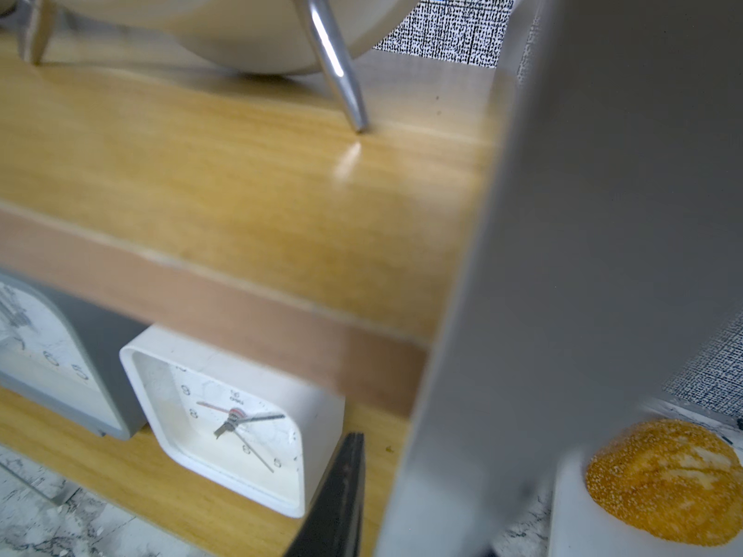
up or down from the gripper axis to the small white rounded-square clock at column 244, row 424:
Down
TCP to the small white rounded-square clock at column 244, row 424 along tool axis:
0.037 m
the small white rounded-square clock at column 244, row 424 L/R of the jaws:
Left
